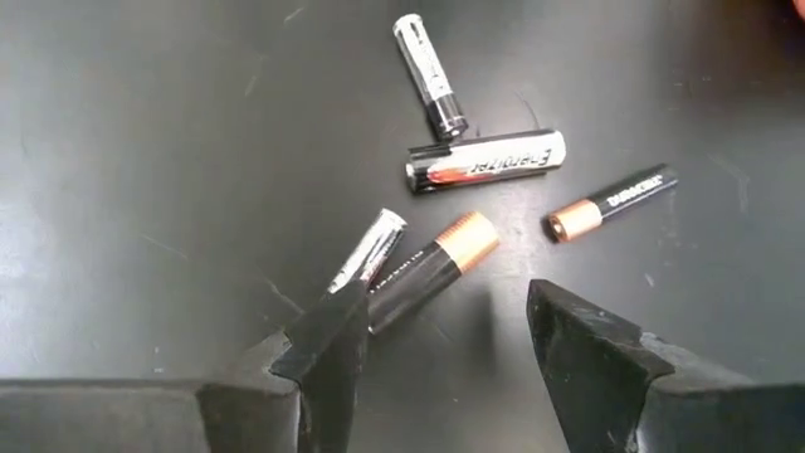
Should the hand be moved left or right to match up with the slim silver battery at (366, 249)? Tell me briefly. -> The lateral correction needed for the slim silver battery at (366, 249) is to the left.
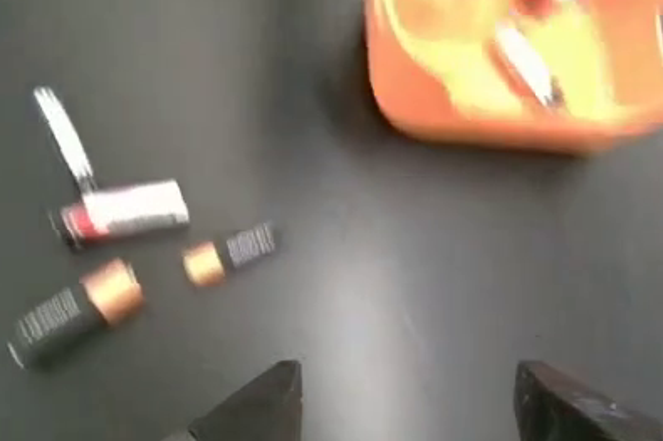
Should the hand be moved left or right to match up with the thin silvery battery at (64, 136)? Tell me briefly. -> The lateral correction needed for the thin silvery battery at (64, 136) is to the left.
